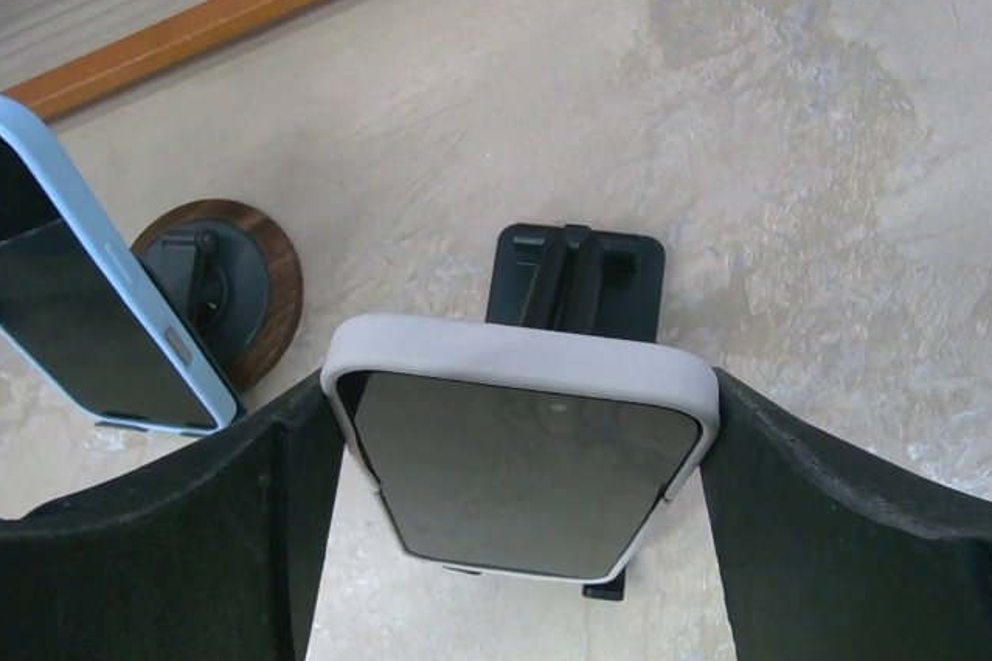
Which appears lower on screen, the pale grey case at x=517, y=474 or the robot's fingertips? The pale grey case at x=517, y=474 is lower in the photo.
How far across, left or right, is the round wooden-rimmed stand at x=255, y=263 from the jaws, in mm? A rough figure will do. Looks like 120 mm to the left.
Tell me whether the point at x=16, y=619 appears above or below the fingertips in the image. The point at x=16, y=619 appears below the fingertips in the image.
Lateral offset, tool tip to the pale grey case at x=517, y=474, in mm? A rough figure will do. That's 1 mm to the left.
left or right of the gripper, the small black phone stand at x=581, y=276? Confirmed: right.
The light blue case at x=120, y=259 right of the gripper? no
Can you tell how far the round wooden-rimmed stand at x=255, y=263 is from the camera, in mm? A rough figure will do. Its depth is about 298 mm.
